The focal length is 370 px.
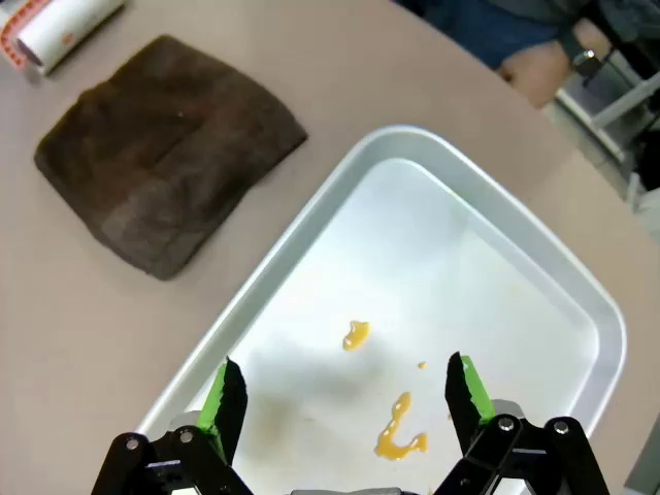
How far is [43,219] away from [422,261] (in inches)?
11.46

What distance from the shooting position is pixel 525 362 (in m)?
0.262

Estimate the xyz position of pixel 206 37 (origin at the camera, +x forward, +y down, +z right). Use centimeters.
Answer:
(27.4, -18.7, -10.6)

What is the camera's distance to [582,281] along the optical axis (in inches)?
10.49

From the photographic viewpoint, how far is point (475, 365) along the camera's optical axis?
256 mm

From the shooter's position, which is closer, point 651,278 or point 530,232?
point 530,232

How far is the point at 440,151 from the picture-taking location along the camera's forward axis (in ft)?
0.856

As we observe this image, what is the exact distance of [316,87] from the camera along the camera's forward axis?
0.914 ft

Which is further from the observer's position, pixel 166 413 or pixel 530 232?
pixel 530 232

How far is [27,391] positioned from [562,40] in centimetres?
62.6

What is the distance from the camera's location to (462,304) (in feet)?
0.861

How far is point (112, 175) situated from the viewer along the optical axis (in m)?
0.228

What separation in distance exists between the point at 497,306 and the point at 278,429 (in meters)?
0.182

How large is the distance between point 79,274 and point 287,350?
160mm

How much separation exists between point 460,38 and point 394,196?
0.967 feet

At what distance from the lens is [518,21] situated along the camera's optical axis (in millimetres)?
339

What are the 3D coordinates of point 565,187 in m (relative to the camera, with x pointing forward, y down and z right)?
(0.299, -0.063, 0.219)

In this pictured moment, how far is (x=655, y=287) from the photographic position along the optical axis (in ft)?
0.990

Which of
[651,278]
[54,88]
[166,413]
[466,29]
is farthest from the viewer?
[466,29]

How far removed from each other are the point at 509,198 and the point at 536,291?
8.0 centimetres

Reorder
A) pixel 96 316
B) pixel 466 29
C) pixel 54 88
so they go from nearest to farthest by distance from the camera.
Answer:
pixel 96 316 < pixel 54 88 < pixel 466 29

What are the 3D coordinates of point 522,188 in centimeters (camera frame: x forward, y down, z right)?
(29.0, -5.7, 16.4)

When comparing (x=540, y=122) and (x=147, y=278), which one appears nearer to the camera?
(x=147, y=278)
